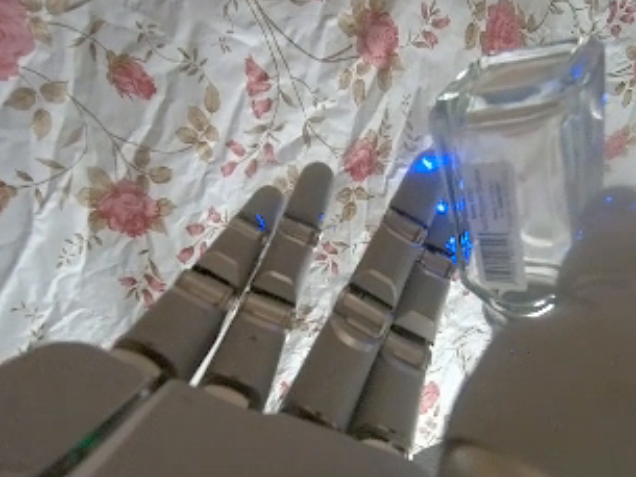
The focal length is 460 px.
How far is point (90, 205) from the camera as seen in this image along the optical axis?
1.650ft

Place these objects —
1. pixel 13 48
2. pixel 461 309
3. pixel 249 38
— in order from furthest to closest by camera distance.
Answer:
pixel 461 309 > pixel 249 38 > pixel 13 48

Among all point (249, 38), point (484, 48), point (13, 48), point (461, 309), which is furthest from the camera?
point (461, 309)

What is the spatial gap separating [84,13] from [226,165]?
174 mm

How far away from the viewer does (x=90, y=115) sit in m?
0.48

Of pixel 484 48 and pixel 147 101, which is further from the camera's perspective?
pixel 484 48

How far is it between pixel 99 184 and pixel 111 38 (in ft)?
0.42

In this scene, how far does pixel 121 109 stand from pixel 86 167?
2.56 inches

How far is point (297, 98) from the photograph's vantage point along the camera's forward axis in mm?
556

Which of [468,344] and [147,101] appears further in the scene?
[468,344]

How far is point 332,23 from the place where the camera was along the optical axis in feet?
1.81

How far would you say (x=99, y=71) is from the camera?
477mm

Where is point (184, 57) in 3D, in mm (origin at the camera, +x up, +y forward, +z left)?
(162, 496, 130)

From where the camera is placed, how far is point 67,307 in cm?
50.8

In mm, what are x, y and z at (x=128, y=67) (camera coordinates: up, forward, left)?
(148, 484, 181)

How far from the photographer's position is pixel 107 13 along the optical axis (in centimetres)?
47.1

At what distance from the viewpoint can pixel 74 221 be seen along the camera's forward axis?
496mm

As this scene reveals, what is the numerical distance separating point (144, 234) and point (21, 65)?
17.0 centimetres

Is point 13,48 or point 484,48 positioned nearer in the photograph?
point 13,48

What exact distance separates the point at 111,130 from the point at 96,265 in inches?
5.22

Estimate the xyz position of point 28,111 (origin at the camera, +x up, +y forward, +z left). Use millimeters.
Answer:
(102, 456, 261)

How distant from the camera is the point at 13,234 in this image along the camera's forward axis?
1.529 feet

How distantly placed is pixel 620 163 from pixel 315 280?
63.1cm
